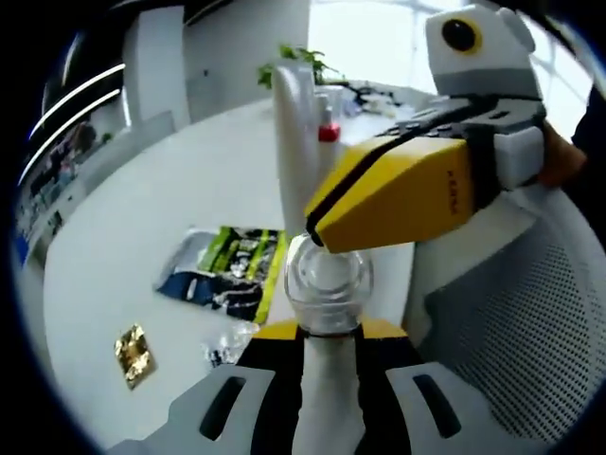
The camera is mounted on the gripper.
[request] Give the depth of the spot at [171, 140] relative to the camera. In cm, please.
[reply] 65.7 centimeters
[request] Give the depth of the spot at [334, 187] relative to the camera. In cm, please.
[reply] 7.3 centimeters
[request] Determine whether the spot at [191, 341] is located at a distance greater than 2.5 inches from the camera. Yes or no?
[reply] yes
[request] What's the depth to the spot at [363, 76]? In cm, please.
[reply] 162.7 centimeters
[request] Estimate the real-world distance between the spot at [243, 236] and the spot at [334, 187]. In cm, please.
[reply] 19.4 centimeters
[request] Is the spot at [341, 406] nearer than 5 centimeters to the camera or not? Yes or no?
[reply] no
